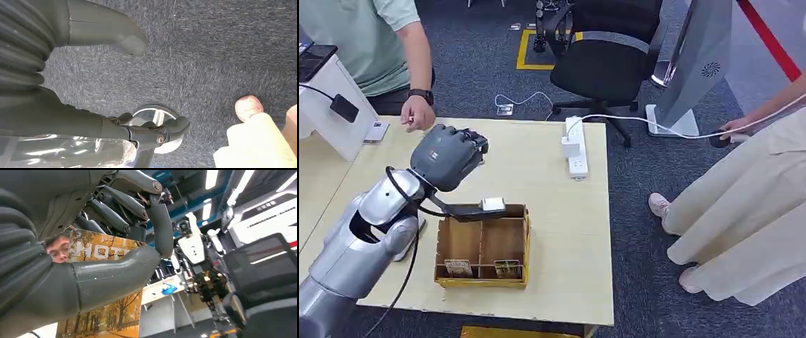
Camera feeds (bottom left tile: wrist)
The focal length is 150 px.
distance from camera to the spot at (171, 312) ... 2.4 metres
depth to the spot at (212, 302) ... 1.8 metres
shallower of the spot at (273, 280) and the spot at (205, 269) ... The spot at (273, 280)
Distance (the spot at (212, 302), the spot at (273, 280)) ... 0.8 metres
